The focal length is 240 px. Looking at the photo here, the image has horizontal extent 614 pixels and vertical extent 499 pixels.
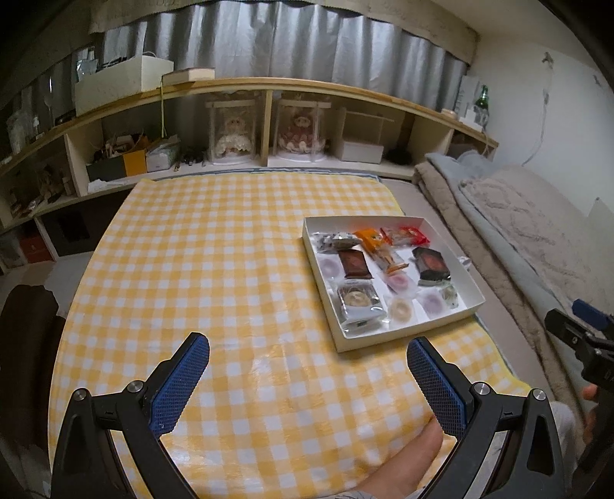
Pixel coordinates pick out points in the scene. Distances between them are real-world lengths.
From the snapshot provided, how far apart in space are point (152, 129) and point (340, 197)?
30.70 inches

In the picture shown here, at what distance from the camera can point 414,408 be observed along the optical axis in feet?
0.750

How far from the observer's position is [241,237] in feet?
1.400

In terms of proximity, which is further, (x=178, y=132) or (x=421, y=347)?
(x=178, y=132)

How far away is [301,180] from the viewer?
60.9 cm

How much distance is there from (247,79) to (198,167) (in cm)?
30.5

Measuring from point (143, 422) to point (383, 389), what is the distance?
0.868 ft

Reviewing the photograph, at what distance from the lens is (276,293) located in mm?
345

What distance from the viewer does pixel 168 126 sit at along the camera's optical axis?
2.364 feet

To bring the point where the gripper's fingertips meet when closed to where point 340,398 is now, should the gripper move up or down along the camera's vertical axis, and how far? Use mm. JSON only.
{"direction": "down", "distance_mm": 114}

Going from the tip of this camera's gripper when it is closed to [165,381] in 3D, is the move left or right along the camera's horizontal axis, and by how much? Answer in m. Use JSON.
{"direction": "left", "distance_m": 0.047}

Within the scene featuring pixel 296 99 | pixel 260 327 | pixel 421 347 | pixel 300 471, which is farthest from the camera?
pixel 296 99

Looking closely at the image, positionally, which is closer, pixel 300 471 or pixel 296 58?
pixel 300 471

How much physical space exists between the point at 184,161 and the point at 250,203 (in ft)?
1.309

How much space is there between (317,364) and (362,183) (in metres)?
0.527

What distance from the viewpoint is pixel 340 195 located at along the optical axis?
1.893ft

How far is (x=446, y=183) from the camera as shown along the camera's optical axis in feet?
2.153

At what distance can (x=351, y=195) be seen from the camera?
582mm

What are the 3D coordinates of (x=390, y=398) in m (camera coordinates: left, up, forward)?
(-0.099, -0.156, 0.239)

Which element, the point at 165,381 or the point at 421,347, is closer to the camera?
the point at 165,381

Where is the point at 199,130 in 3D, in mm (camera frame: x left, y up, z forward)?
(405, 516, 775)

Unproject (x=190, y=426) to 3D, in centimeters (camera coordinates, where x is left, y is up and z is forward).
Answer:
(12.0, -17.1, 19.2)

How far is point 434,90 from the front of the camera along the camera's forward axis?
2.978ft

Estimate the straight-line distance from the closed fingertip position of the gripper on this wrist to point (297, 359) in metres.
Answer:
0.162

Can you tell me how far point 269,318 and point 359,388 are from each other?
0.145 metres

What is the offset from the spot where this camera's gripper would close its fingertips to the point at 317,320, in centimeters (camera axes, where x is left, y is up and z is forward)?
(-1.7, -4.0, 18.7)

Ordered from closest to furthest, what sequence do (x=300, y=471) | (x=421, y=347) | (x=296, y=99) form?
1. (x=421, y=347)
2. (x=300, y=471)
3. (x=296, y=99)
